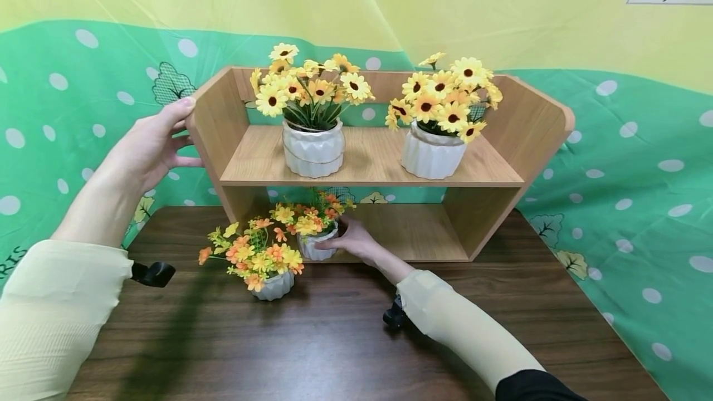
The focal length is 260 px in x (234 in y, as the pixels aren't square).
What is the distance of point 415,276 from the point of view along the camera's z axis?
1.386ft

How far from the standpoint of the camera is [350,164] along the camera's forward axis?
0.435 meters

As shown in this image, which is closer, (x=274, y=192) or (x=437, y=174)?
(x=437, y=174)

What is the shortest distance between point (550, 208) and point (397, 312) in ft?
1.682

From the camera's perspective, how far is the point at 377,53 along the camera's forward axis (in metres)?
0.435

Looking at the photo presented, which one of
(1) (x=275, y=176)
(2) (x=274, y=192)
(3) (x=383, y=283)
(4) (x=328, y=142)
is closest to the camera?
(4) (x=328, y=142)

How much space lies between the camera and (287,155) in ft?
1.323

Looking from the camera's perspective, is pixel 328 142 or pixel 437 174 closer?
pixel 328 142

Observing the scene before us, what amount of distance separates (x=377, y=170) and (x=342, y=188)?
0.274 metres

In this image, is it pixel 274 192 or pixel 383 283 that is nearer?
pixel 383 283

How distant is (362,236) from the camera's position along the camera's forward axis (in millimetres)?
504

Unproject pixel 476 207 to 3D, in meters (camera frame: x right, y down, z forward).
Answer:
(0.275, 0.014, 0.552)

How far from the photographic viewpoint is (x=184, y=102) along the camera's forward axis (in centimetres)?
31.2

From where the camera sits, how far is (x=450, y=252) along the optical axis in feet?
1.963

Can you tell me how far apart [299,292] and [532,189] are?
61.0 centimetres

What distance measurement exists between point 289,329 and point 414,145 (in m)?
0.416

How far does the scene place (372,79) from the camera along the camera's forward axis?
1.491 feet

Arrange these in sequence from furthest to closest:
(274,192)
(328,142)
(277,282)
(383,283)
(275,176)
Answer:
(274,192), (383,283), (277,282), (275,176), (328,142)

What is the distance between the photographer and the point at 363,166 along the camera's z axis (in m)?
0.431

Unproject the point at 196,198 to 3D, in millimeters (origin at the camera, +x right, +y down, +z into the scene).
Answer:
(-398, -8, 686)

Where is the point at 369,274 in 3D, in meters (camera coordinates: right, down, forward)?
(0.048, 0.174, 0.560)

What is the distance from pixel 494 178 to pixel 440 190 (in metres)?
0.293

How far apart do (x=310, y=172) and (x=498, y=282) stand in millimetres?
477
